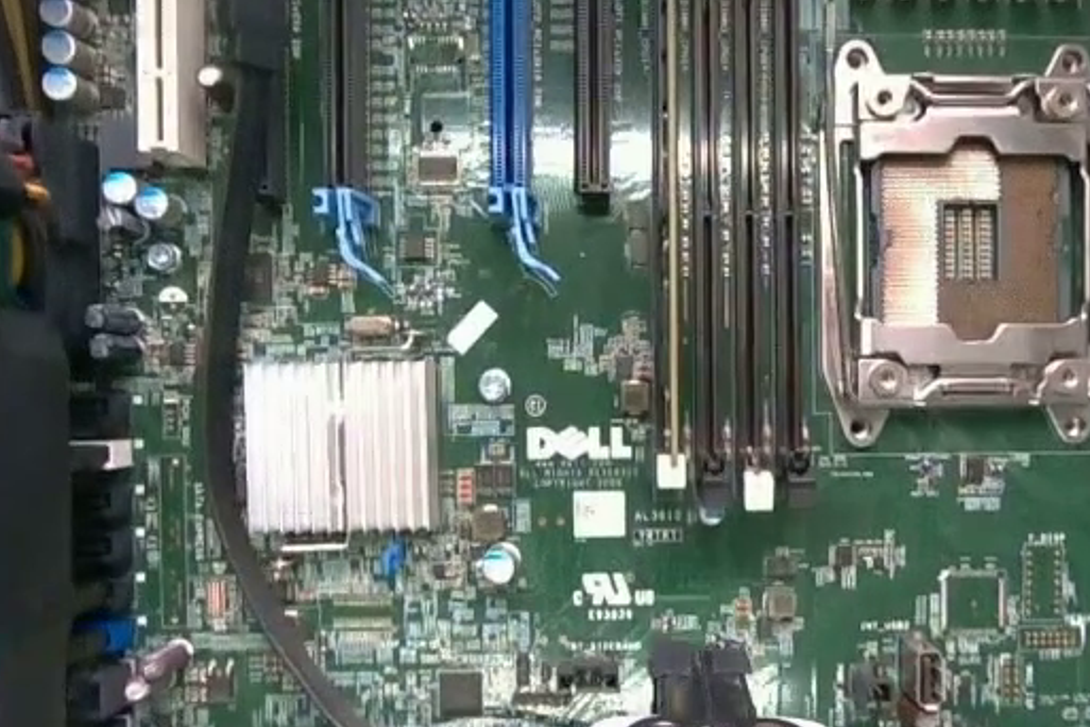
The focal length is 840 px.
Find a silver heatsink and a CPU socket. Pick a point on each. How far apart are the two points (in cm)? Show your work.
Silver heatsink: at (341, 434), depth ~ 20.3 cm
CPU socket: at (967, 198), depth ~ 21.2 cm
Offset across the image ~ 16.7 cm
Depth offset = 21.2 - 20.3 = 0.9 cm
Straight-line distance = sqrt(offset across the image**2 + depth offset**2) = sqrt(16.7**2 + 0.9**2) = 16.7 cm
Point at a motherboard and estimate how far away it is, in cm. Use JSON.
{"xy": [751, 275], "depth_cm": 21.0}
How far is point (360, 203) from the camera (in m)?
0.202
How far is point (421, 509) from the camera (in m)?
0.204
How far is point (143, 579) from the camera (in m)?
0.210
